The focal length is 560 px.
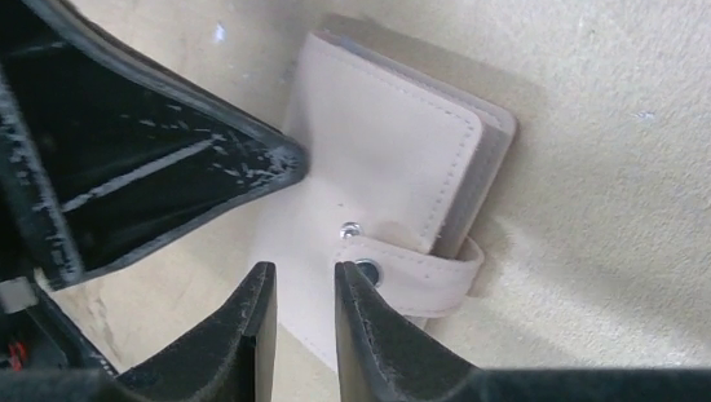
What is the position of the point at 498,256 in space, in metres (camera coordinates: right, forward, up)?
(0.044, 0.180, -0.018)

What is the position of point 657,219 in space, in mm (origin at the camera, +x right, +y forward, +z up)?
(79, 153, -5)

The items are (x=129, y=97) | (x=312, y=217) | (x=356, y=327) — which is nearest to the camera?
(x=356, y=327)

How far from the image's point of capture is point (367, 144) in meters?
0.179

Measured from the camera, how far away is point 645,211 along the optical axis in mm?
154

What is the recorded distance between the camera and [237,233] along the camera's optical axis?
0.250 meters

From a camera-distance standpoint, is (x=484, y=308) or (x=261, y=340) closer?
(x=261, y=340)

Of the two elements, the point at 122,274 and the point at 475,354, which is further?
the point at 122,274

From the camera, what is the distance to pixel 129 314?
318mm

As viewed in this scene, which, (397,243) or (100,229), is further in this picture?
(397,243)

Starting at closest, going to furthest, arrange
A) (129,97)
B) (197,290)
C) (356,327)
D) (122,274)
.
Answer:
(356,327) → (129,97) → (197,290) → (122,274)

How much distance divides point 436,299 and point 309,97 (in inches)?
3.10

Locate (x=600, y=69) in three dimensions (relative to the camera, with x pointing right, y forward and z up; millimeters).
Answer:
(64, 154, 35)

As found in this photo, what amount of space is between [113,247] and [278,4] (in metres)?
0.111

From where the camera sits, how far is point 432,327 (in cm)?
19.9

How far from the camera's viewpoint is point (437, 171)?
0.165 m

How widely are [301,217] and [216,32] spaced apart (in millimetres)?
92

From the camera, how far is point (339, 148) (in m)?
0.186

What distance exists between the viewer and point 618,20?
14.9cm

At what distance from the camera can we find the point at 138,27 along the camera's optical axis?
26.3 cm

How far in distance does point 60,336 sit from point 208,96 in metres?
0.286

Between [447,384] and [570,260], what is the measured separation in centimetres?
10.8

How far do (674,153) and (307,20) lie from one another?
12.6 centimetres
